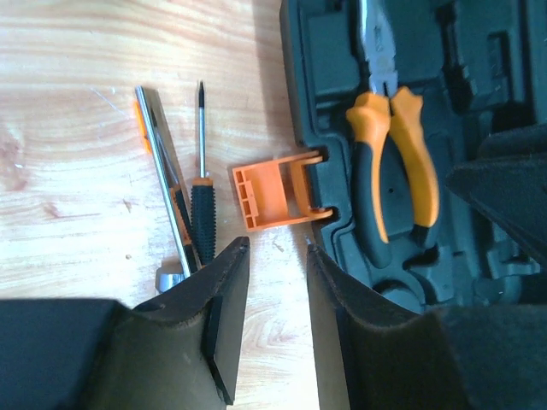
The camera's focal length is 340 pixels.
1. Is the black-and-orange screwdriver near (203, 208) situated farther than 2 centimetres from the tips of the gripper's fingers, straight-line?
Yes.
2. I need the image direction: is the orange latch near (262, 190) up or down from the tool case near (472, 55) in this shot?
Down.
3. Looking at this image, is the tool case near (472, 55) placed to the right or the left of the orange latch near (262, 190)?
Right.
